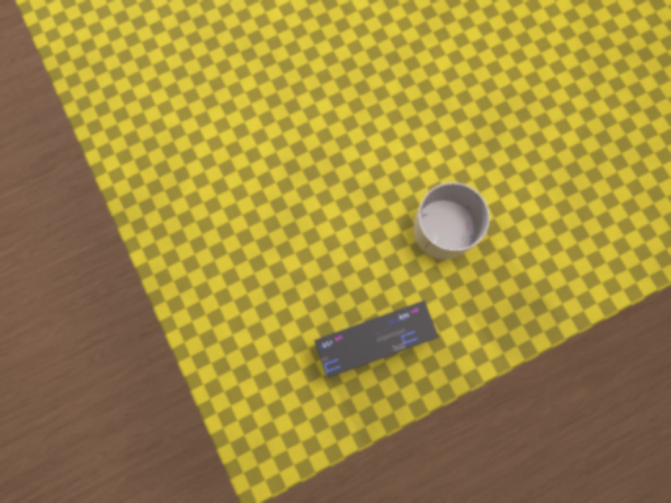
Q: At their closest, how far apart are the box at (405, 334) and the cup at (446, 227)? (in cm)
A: around 5 cm
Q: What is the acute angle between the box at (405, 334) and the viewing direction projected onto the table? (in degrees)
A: around 74 degrees
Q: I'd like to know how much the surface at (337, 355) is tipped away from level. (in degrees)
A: around 0 degrees
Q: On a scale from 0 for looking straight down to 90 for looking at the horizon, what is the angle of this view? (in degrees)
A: around 11 degrees
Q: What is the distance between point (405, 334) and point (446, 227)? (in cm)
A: around 14 cm
